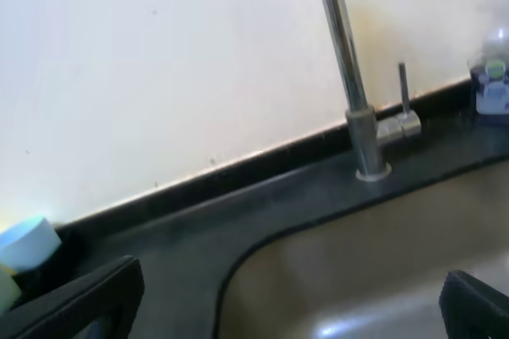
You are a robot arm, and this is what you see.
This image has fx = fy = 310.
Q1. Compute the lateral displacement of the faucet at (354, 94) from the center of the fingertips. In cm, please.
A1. right: 7.0 cm

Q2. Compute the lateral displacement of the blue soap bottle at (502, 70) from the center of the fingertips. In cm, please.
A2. right: 26.9 cm

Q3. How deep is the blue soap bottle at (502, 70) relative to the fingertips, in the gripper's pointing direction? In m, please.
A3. approx. 0.349 m

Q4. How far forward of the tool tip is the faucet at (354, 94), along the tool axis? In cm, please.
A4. approx. 30.0 cm

